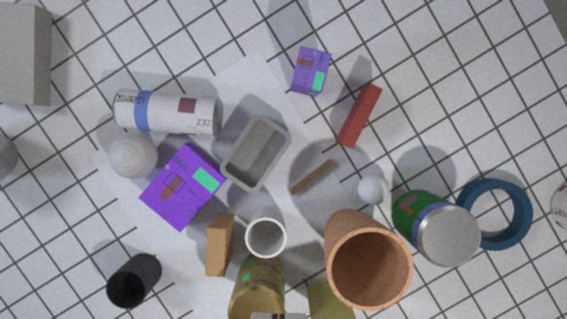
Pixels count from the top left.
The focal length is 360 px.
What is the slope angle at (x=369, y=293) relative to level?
roughly 87°
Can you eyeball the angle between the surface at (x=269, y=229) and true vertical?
roughly 89°
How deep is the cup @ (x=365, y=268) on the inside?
roughly 0.137m
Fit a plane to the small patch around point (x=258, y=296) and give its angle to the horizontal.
roughly 0°
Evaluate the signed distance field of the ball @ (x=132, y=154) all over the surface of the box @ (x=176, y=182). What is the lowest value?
roughly 0.010m
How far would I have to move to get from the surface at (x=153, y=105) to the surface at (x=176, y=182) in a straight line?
roughly 0.104m
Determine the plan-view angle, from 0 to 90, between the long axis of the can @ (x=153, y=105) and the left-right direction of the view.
roughly 5°
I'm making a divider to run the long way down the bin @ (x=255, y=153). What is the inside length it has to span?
roughly 0.083m
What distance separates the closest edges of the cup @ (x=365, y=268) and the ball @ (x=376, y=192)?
roughly 0.015m
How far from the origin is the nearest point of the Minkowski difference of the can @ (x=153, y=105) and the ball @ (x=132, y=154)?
roughly 0.004m
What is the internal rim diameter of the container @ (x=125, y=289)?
roughly 0.050m
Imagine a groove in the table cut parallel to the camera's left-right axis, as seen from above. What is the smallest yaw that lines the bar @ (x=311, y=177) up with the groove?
roughly 38°
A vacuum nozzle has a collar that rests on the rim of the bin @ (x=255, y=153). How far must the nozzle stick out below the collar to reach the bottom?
roughly 0.033m
